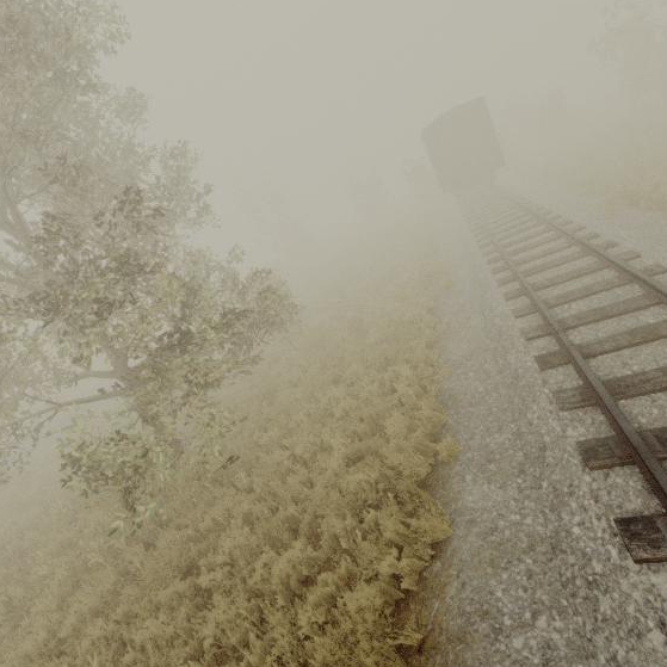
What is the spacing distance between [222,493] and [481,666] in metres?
5.80

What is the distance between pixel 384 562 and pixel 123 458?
3819 mm

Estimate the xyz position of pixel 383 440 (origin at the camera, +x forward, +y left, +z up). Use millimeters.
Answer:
(6232, -809, -1754)

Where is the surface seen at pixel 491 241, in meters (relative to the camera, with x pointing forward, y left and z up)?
(13.21, -5.32, 3.10)

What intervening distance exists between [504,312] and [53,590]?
1029 cm

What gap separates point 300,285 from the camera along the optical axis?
2525cm

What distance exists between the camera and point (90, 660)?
15.6ft

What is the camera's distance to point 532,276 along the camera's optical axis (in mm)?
9276

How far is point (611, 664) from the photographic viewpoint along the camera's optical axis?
2.76 m

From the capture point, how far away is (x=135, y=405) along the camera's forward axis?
744 centimetres

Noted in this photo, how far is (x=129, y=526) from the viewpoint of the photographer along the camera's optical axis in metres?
7.63

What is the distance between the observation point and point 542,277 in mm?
8988

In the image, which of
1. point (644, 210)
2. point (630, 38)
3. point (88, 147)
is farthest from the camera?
point (630, 38)

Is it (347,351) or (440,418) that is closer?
(440,418)

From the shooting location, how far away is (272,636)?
4440mm

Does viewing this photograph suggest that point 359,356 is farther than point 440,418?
Yes

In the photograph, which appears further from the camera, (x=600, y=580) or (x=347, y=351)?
(x=347, y=351)

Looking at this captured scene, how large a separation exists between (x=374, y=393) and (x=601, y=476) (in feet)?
15.6

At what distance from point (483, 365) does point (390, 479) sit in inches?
110

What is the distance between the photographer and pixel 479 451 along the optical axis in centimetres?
523

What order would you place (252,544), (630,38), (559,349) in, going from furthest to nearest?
(630,38) → (559,349) → (252,544)
